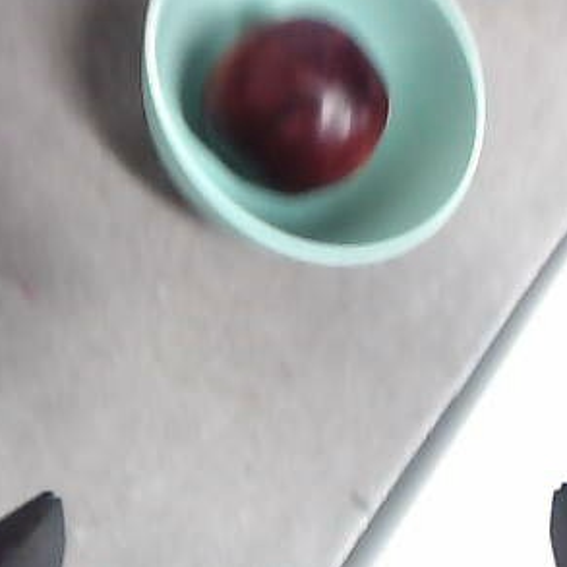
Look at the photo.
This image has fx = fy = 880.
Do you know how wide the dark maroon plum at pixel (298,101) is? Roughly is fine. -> About 2 inches
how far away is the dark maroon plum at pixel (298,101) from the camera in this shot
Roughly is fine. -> About 11 inches
